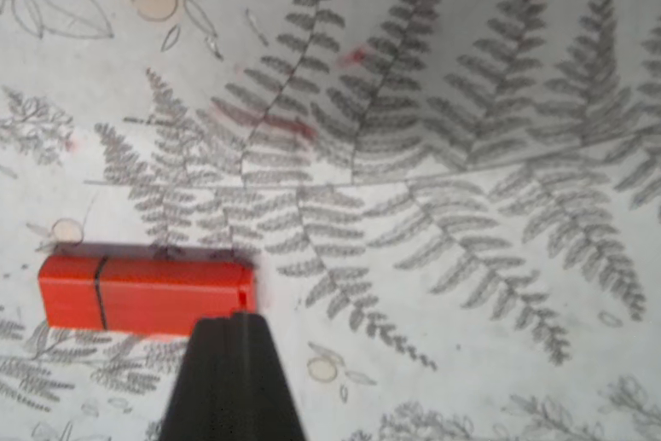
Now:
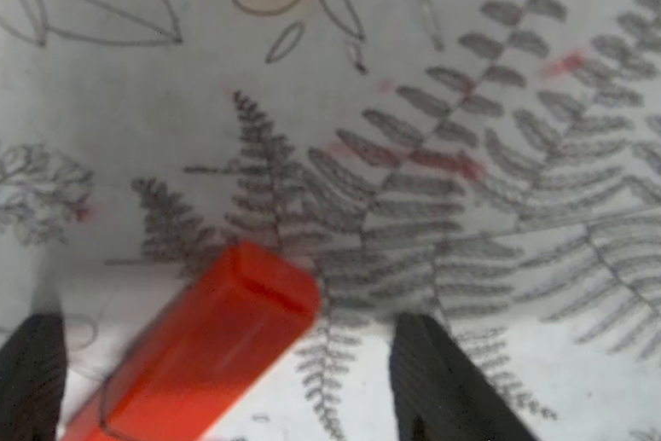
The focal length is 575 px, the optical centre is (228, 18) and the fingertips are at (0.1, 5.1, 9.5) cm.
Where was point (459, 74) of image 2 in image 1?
[282, 62]
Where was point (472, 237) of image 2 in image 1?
[320, 186]
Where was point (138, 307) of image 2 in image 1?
[106, 217]
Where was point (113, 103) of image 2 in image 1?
[79, 73]
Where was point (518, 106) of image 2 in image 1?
[328, 86]
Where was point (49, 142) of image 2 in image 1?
[47, 96]
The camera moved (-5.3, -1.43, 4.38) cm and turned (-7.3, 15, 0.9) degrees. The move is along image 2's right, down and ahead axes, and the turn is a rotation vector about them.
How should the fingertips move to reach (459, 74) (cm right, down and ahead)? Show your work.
Match in image 1: (282, 62)
Lens distortion: small
With the camera's turn undone = (282, 62) rotated by (7.3, -15, -0.9) degrees = (130, -11)
Shift in x = 130 - 459 = -329 px
Pixels from centre = 130 - 228 = -98 px
Depth = (focal length × move right - pixels from centre × move ahead) / shift = (575 × (-5.3) - (-98) × 4.38) / (-329) = (-3047.5 - (-429.24)) / (-329) = -2618.26 / (-329) = 8.0 cm
Right of the camera = (x - centre x) × depth / focal length = (459 - 228) × 8.0 / 575 = 3.2 cm
Down from the camera = (y - centre y) × depth / focal length = (74 - 18) × 8.0 / 575 = 0.8 cm
From the fingertips = (right, down, depth) - fingertips = (3.2, 0.8, 8.0) - (0.1, 5.1, 9.5) = (3.1, -4.3, -1.5) cm
Between the fingers? no
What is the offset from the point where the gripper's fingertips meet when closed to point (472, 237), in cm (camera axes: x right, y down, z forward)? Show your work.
Match in image 1: (320, 186)
Lens distortion: small
With the camera's turn undone = (320, 186) rotated by (7.3, -15, -0.9) degrees = (170, 107)
Shift in x = 170 - 472 = -302 px
Pixels from centre = 170 - 228 = -58 px
Depth = (focal length × move right - pixels from centre × move ahead) / shift = (575 × (-5.3) - (-58) × 4.38) / (-302) = (-3047.5 - (-254.04)) / (-302) = -2793.46 / (-302) = 9.2 cm
Right of the camera ≈ 3.9 cm
Down from the camera ≈ 3.3 cm
From the fingertips = (right, down, depth) - fingertips = (3.9, 3.3, 9.2) - (0.1, 5.1, 9.5) = (3.8, -1.8, -0.3) cm
Between the fingers? maybe
